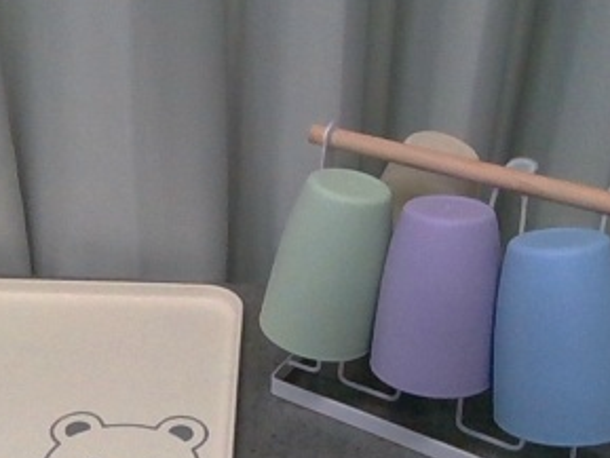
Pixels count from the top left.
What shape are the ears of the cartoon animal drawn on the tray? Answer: Rounded
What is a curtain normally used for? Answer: It is used to cover a window and block light or give privacy.
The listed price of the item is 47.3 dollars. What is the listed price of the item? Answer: 47.3 dollars
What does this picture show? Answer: Pastel cups hang upside down on a white wire rack with a wooden bar, beside a cream tray with a cartoon animal on it, in front of a grey curtain.
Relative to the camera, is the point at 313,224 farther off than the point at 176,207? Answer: no
